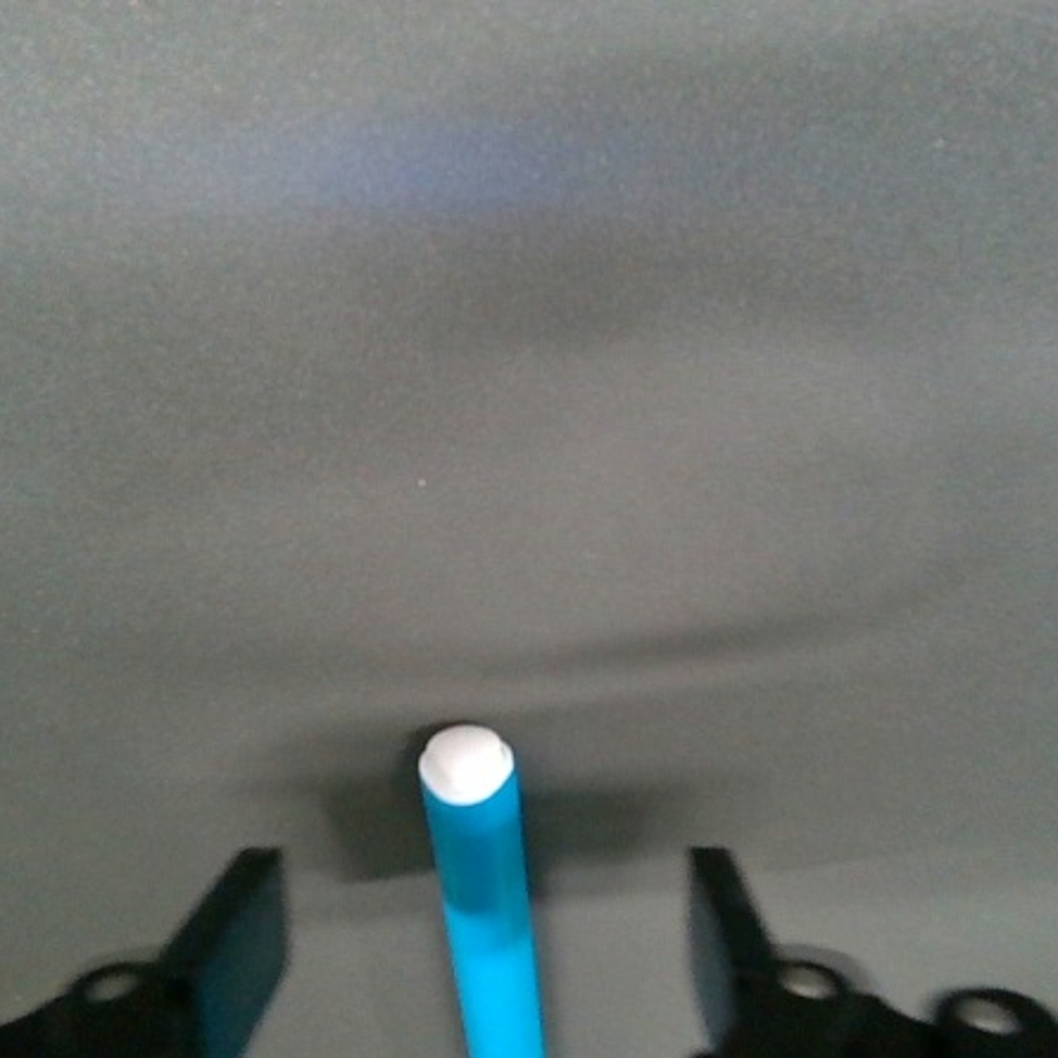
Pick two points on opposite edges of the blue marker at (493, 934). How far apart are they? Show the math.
Actual size ~ 1.4 cm
Edges: (450, 942), (530, 929)
Apparent size = sqrt((530 - 450)**2 + (942 - 929)**2) = 81 px
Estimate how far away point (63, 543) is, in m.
0.129
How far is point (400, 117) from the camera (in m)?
0.103
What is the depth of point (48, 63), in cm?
10.0
